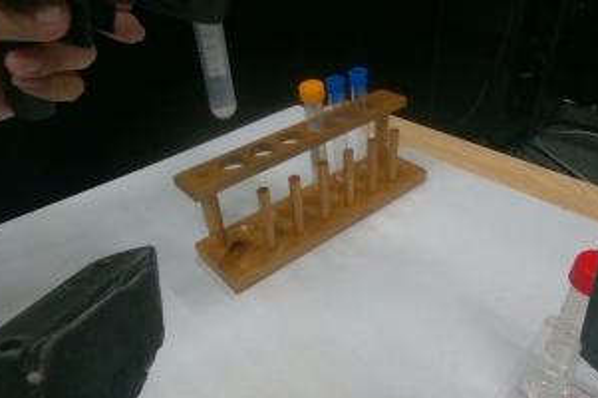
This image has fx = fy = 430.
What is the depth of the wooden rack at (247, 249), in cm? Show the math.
True span: about 19.1 cm
Edge pixels: (209, 232), (396, 153)
Span in the image = sqrt((396 - 209)^2 + (232 - 153)^2) = 203 px
Distance = focal length * true span / span in the image = 430 * 19.1 / 203 = 40.5 cm
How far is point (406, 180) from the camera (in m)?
0.443
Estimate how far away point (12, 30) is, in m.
0.212
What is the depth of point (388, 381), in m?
0.283
